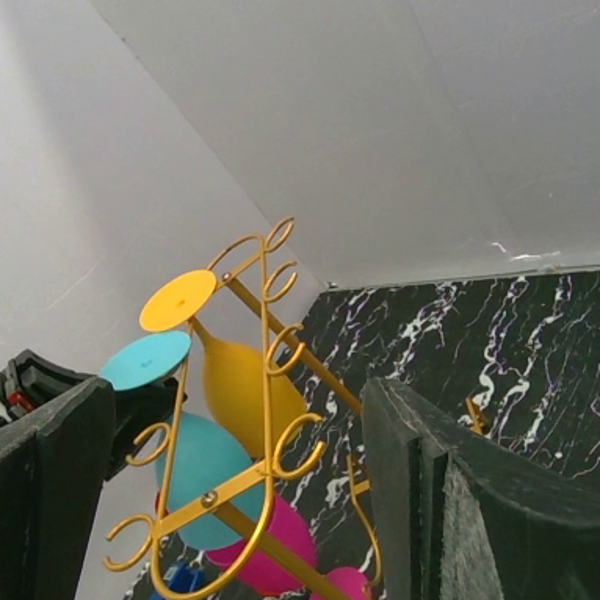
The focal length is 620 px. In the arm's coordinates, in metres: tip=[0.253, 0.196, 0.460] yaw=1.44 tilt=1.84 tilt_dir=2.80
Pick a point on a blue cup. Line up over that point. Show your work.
Blue cup: at (212, 458)
Spot straight below the gripper: below the picture
Error right in the picture ≈ -0.173 m
Error up in the picture ≈ 0.240 m
Picture right, in the arm's axes = (cos(yaw), sin(yaw)) = (cos(1.44), sin(1.44)) = (0.130, 0.991)
Picture up, in the arm's axes = (-sin(yaw), cos(yaw)) = (-0.991, 0.130)
Move = error right × picture right + error up × picture up = -0.173 × (0.130, 0.991) + 0.240 × (-0.991, 0.130) = (-0.260, -0.140) m
New position = tip + move = (0.253, 0.196) + (-0.260, -0.140) = (-0.007, 0.056) m
Distance to move = √((-0.260)² + (-0.140)²) = 0.295 m
Lined up already (within 0.02 m)? 0.295 ≥ 0.02, so no
